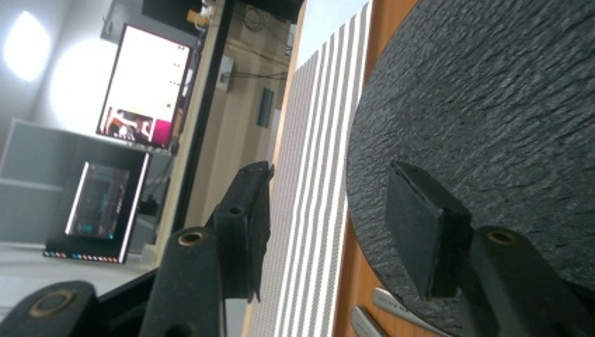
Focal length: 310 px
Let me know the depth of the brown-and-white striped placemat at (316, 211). 32.9cm
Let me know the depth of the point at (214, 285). 5.5cm
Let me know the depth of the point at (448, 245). 7.2cm
